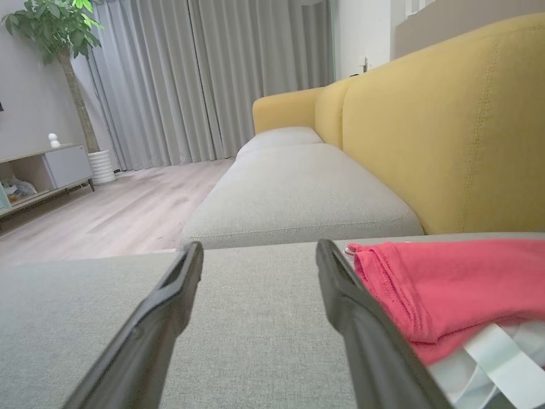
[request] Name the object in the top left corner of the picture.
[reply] A potted plant
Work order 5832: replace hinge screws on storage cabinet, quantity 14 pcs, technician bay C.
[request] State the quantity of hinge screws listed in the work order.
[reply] 14 pcs
[request] Is the spot at pixel (x=96, y=205) at a shallower depth than the spot at pixel (x=506, y=121)?
[reply] No
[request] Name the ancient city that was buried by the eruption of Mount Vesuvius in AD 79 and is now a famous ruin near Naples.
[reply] The city was Pompeii.
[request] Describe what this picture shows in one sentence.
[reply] A gripper's two dark fingers reach over a grey sofa with a yellow back, with folded red fabric on the right and a potted plant, a low cabinet and grey curtains in the background.
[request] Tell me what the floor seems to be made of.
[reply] It seems to be made of light wood or wood-look planks.
[request] Determine whether the yellow backrest at pixel (x=482, y=113) is positioned at a distance of less than 99 cm from the camera.
[reply] Yes
